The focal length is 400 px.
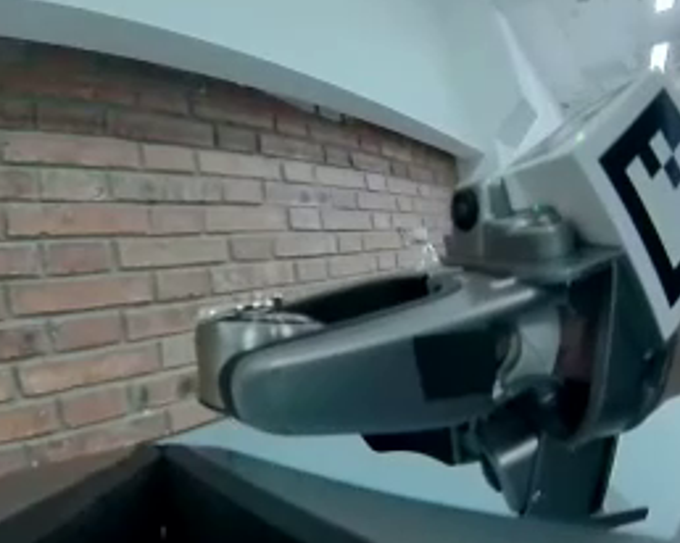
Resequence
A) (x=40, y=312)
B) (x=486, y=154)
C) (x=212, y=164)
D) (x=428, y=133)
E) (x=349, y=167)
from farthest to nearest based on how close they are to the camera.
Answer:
(x=486, y=154) > (x=428, y=133) > (x=349, y=167) > (x=212, y=164) > (x=40, y=312)

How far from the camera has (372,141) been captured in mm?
1233

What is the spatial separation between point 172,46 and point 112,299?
16.76 inches

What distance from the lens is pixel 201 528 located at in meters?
0.08

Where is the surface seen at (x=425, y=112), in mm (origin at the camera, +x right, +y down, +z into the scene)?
(285, -483, 1257)

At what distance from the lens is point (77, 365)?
475 millimetres

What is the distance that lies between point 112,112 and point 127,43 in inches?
4.63

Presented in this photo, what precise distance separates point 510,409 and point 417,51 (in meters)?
1.40

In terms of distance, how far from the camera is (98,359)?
503mm

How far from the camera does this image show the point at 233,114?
771 millimetres

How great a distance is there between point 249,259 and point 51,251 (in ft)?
1.28

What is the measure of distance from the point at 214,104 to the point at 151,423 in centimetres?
61.7

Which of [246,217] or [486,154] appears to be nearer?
[246,217]

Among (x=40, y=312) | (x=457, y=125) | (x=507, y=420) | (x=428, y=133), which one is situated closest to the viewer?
(x=507, y=420)

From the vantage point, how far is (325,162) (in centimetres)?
101.6

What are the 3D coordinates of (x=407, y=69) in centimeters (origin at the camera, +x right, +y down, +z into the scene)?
(23.4, -59.9, 120.0)

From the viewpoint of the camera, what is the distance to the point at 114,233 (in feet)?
1.77

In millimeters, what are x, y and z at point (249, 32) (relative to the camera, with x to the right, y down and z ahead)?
(-134, -431, 646)

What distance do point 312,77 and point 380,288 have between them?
719 mm

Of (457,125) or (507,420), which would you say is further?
(457,125)

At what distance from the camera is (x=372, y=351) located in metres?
0.11

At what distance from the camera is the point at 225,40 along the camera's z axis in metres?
0.59

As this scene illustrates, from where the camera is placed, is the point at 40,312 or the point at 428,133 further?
the point at 428,133
